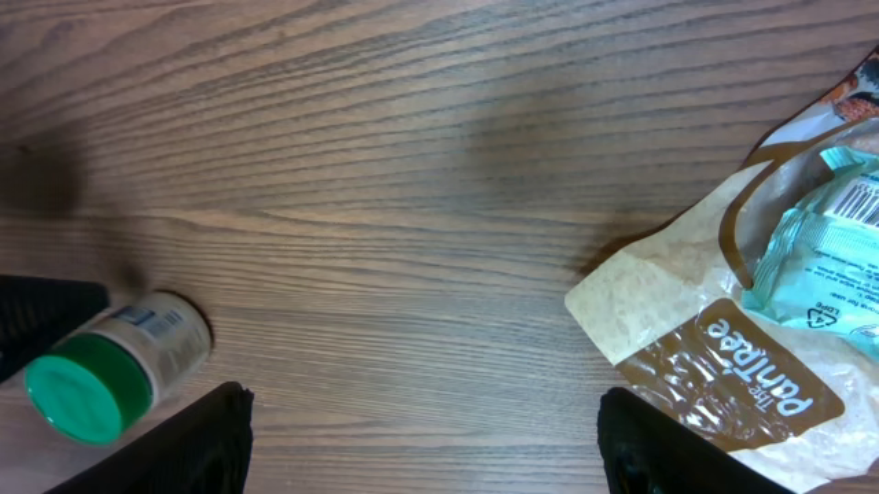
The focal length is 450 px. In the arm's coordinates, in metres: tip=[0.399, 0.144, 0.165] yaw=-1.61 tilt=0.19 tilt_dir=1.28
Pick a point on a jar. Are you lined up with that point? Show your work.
Jar: pixel (113, 369)
Spot straight below the gripper: (494, 196)
Error right in the image ≈ -0.209 m
Error up in the image ≈ -0.094 m
Image right, in the arm's axes = (cos(yaw), sin(yaw)) = (cos(-1.61), sin(-1.61)) = (-0.039, -0.999)
Image up, in the arm's axes = (-sin(yaw), cos(yaw)) = (0.999, -0.039)
Move = error right × image right + error up × image up = -0.209 × (-0.039, -0.999) + (-0.094) × (0.999, -0.039) = (-0.086, 0.212) m
Goal = tip + move = (0.399, 0.144) + (-0.086, 0.212) = (0.313, 0.356) m
Distance to move = √((-0.086)² + 0.212²) = 0.229 m
Lined up (within 0.02 m)? 0.229 ≥ 0.02, so no
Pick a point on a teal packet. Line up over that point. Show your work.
Teal packet: pixel (824, 261)
Spot straight below the gripper: (494, 196)
Error right in the image ≈ 0.135 m
Error up in the image ≈ -0.004 m
Image right, in the arm's axes = (cos(yaw), sin(yaw)) = (cos(-1.61), sin(-1.61)) = (-0.039, -0.999)
Image up, in the arm's axes = (-sin(yaw), cos(yaw)) = (0.999, -0.039)
Move = error right × image right + error up × image up = 0.135 × (-0.039, -0.999) + (-0.004) × (0.999, -0.039) = (-0.009, -0.135) m
Goal = tip + move = (0.399, 0.144) + (-0.009, -0.135) = (0.390, 0.009) m
Distance to move = √((-0.009)² + (-0.135)²) = 0.135 m
Lined up before moving (within 0.02 m)? 0.135 ≥ 0.02, so no
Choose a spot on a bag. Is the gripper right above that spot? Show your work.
Bag: pixel (714, 342)
Spot straight below the gripper: (494, 196)
Error right in the image ≈ 0.108 m
Error up in the image ≈ -0.050 m
Image right, in the arm's axes = (cos(yaw), sin(yaw)) = (cos(-1.61), sin(-1.61)) = (-0.039, -0.999)
Image up, in the arm's axes = (-sin(yaw), cos(yaw)) = (0.999, -0.039)
Move = error right × image right + error up × image up = 0.108 × (-0.039, -0.999) + (-0.050) × (0.999, -0.039) = (-0.054, -0.106) m
Goal = tip + move = (0.399, 0.144) + (-0.054, -0.106) = (0.345, 0.038) m
Distance to move = √((-0.054)² + (-0.106)²) = 0.119 m
Lined up (within 0.02 m)? 0.119 ≥ 0.02, so no
